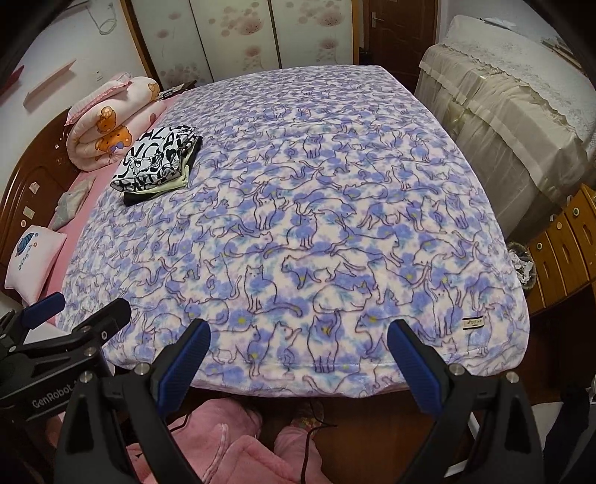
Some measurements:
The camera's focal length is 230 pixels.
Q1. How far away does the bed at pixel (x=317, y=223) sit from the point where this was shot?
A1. 0.552 m from the camera.

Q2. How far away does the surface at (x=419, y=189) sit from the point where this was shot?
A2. 0.556 m from the camera.

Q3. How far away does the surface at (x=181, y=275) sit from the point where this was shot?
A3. 0.515 m from the camera.

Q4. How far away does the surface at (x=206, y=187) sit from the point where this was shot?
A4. 0.648 m from the camera.

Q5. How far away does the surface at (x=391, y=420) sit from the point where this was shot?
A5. 0.754 m from the camera.

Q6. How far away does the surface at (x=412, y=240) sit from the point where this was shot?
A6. 0.499 m from the camera.

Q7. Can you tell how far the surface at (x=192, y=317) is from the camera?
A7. It's roughly 0.463 m from the lens.

